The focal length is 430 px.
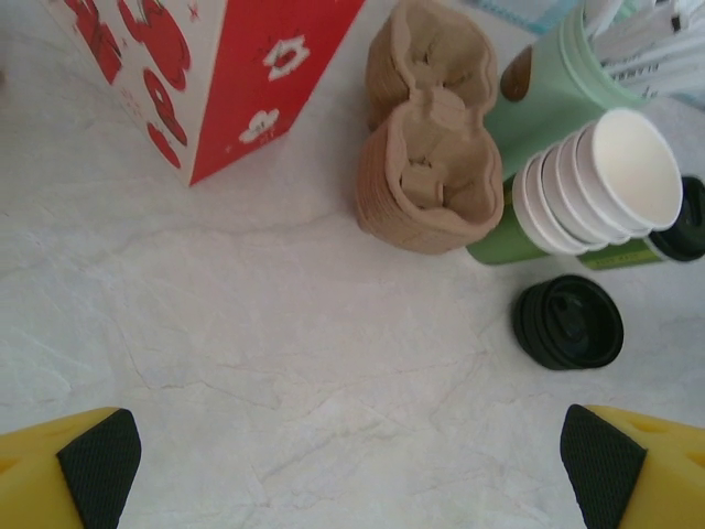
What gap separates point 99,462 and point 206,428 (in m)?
0.25

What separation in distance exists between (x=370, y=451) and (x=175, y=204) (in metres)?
0.25

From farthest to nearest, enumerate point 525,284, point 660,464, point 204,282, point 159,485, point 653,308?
point 653,308 → point 525,284 → point 204,282 → point 159,485 → point 660,464

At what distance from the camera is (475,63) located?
38.3 cm

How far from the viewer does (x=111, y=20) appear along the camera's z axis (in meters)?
0.26

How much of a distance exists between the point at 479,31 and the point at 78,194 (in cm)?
36.0

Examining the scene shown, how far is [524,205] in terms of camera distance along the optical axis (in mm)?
334

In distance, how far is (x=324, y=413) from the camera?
34.5 centimetres

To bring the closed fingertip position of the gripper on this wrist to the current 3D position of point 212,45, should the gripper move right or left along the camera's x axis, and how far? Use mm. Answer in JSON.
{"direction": "left", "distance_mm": 63}

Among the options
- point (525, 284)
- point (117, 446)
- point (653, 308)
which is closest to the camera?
point (117, 446)

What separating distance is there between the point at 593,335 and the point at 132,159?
442 millimetres

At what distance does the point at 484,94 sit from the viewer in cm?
36.9

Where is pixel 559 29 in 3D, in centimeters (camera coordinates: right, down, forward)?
(17.9, -20.0, 36.1)

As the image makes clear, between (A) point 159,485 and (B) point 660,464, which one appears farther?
(A) point 159,485

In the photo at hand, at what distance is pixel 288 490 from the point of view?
12.64 inches

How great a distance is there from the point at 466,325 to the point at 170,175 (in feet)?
0.97

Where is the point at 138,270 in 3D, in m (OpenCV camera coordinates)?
(-0.153, 0.003, 0.317)

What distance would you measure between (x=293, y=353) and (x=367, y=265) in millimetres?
104

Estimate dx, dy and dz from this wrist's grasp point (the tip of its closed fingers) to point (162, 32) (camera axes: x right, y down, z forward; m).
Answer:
(-0.095, -0.155, 0.128)

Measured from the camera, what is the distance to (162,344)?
1.024 ft

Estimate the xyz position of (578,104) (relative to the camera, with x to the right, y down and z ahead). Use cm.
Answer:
(19.6, -13.7, 36.2)

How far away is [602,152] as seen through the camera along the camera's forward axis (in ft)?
0.94

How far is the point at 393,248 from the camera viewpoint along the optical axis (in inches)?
15.98

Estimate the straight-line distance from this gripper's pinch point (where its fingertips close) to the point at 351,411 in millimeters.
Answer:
275

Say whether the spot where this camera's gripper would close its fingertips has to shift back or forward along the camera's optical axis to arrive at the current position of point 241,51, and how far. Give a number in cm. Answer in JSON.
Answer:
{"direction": "forward", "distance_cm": 12.3}

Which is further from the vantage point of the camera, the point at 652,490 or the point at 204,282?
the point at 204,282

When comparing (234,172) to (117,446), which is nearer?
(117,446)
